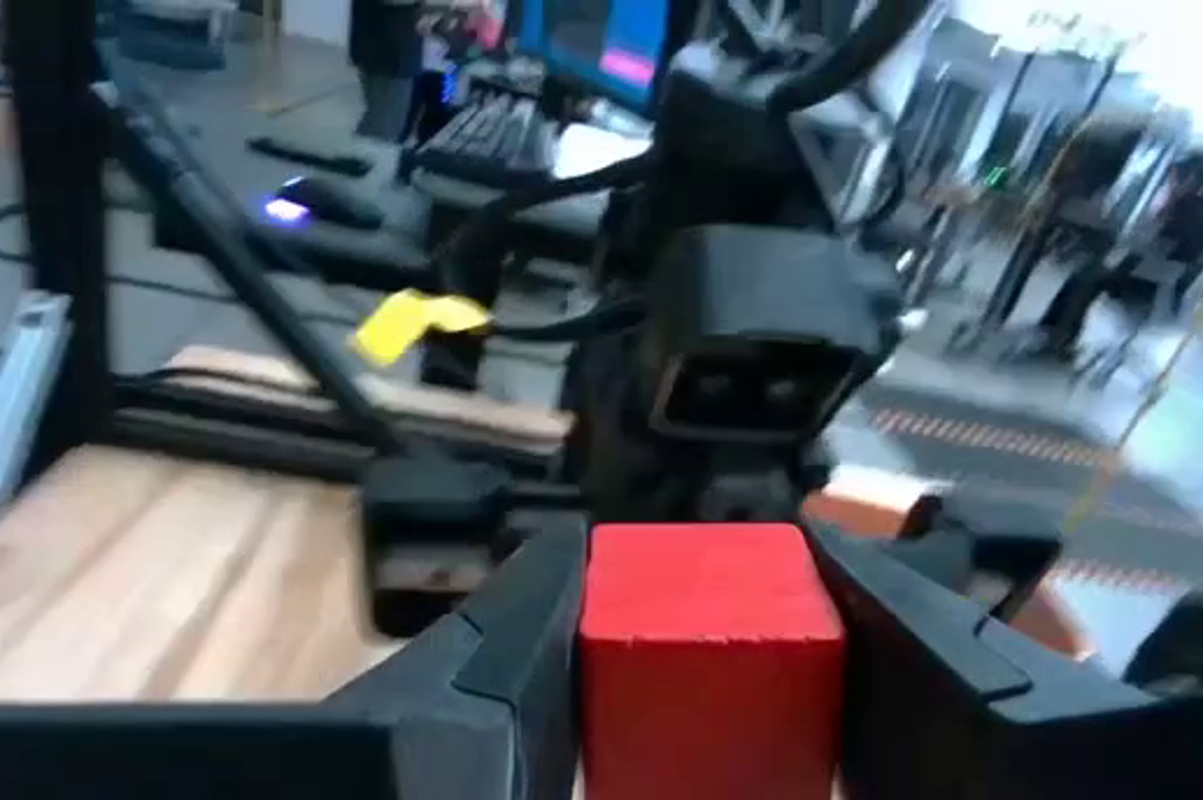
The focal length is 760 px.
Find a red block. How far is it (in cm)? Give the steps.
Location: (713, 631)
Edge pixels: (582, 680), (841, 680)
Span in pixels = 841 - 582 = 259 px
Real span: about 2.9 cm
Distance from the camera = focal length * real span / span in pixels = 760 * 2.9 / 259 = 8.5 cm
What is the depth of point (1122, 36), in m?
3.921
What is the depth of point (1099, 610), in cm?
240.3
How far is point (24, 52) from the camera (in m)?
0.403
